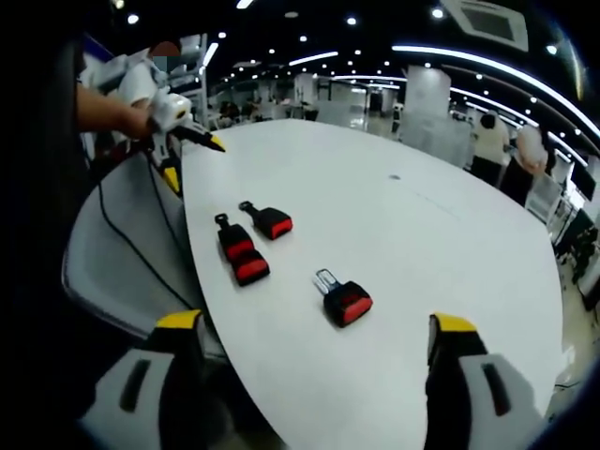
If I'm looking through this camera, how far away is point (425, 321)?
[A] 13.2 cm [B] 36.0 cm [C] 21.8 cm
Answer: [C]
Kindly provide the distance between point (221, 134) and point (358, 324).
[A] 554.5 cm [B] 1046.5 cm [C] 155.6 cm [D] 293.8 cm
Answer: [C]
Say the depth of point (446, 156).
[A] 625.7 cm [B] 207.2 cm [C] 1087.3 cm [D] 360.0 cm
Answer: [B]
